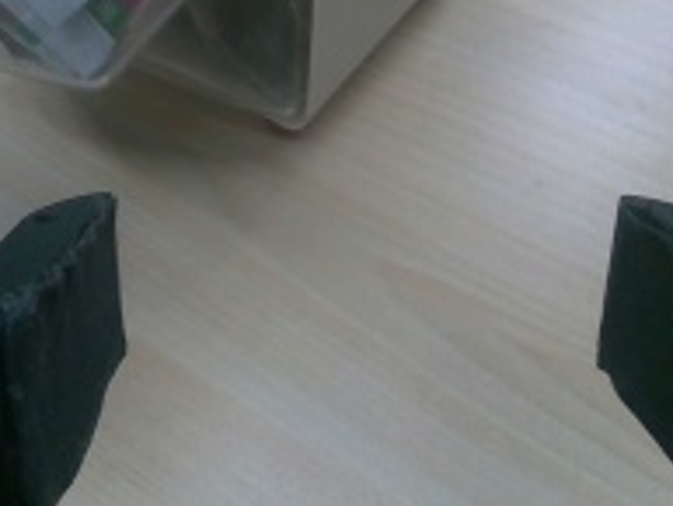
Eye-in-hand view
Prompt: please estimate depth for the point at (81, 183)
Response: roughly 258 mm

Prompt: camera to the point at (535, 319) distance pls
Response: roughly 239 mm

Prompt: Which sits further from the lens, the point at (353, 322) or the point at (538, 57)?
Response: the point at (538, 57)

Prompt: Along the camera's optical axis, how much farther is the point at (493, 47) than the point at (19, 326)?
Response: roughly 254 mm

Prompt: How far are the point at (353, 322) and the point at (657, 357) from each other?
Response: roughly 144 mm

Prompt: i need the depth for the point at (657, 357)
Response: roughly 92 mm

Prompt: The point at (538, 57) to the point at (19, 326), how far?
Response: roughly 291 mm

